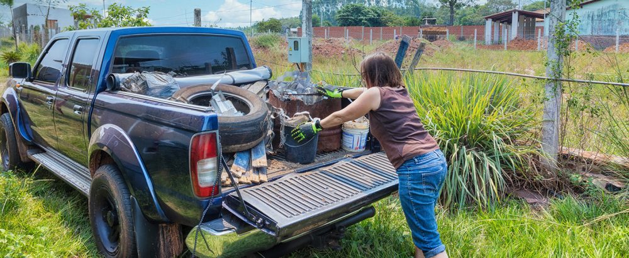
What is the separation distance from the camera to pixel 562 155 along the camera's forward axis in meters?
4.81

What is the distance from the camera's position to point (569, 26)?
446 cm

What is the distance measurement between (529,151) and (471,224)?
1.10 meters

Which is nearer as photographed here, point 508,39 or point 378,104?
point 378,104

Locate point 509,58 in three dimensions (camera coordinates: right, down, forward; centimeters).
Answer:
(742, -270, 1780)

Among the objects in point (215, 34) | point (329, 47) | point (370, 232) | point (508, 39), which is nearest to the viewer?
point (370, 232)

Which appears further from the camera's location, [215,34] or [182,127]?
[215,34]

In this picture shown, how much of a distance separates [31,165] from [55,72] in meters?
1.54

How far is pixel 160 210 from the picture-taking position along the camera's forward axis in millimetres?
2932

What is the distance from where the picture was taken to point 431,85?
530 centimetres

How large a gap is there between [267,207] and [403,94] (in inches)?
48.7

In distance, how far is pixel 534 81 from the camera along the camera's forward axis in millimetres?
5250

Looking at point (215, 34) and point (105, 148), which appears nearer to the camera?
point (105, 148)

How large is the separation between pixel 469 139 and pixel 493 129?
0.28 meters

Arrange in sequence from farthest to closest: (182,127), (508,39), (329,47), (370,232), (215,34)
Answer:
(508,39), (329,47), (215,34), (370,232), (182,127)

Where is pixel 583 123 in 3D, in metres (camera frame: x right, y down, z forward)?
(2.71, -0.05, 4.71)

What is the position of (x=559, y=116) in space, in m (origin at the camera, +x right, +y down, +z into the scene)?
(2.50, -0.13, 4.77)

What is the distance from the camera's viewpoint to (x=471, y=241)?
3764mm

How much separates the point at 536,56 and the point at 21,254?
18.8 m

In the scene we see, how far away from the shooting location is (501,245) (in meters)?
3.71

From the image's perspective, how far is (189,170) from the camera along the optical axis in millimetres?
2676

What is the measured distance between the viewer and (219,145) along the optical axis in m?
2.70

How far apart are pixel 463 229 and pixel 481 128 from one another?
49.6 inches
